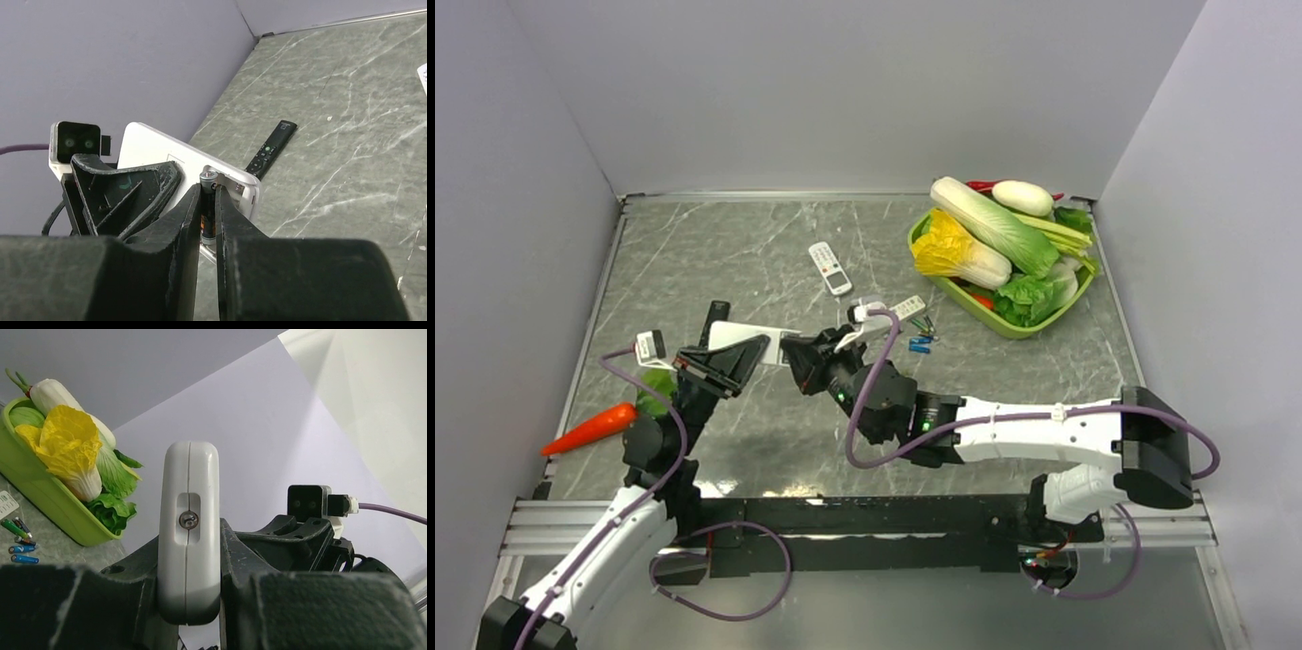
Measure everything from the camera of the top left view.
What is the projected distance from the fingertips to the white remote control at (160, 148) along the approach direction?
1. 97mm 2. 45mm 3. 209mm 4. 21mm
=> 2
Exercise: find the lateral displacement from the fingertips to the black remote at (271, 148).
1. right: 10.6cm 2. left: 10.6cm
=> 1
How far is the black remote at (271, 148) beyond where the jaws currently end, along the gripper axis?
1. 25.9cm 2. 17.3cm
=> 1
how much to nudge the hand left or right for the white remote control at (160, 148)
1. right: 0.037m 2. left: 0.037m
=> 2
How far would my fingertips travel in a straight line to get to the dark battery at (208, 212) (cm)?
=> 1.4cm.
